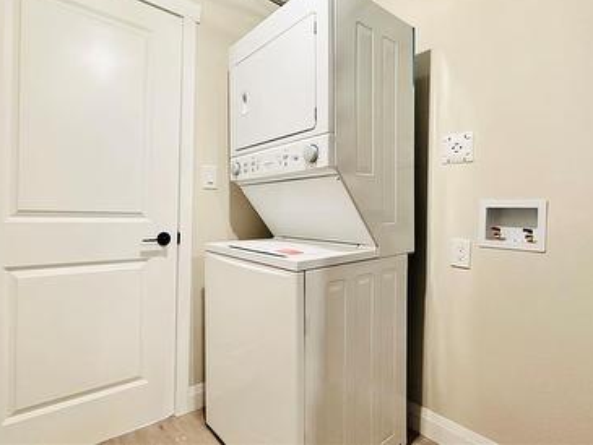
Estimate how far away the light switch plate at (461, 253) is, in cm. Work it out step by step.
Edge pixels: (460, 237), (460, 268)
Physical span ≈ 13.6 cm
Span in pixels = 268 - 237 = 31 px
Focal length ≈ 350 px
Depth = focal length · physical span / span in pixels = 350 · 13.6 / 31 = 153.5 cm
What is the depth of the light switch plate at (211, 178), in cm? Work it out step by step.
Edge pixels: (209, 163), (209, 189)
Physical span ≈ 14.1 cm
Span in pixels = 189 - 163 = 26 px
Depth = focal length · physical span / span in pixels = 350 · 14.1 / 26 = 189.8 cm
